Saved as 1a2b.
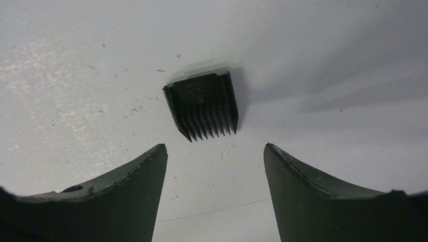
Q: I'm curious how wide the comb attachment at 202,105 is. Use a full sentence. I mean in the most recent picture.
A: Width-wise, the comb attachment at 202,105 comes in at 49 mm.
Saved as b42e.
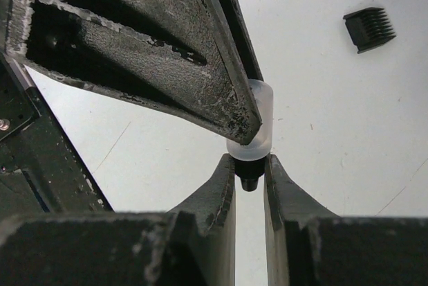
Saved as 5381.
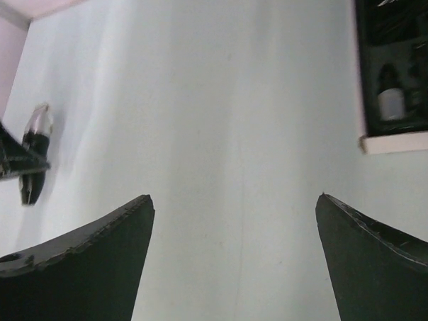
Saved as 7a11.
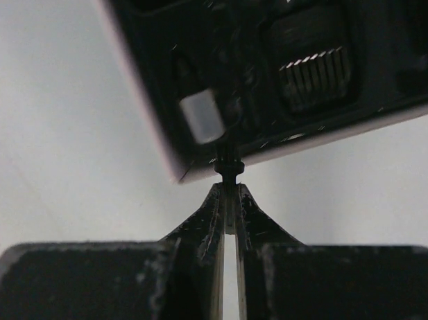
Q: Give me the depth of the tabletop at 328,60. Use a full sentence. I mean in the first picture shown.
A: The range from the camera to the tabletop at 328,60 is 149 mm.
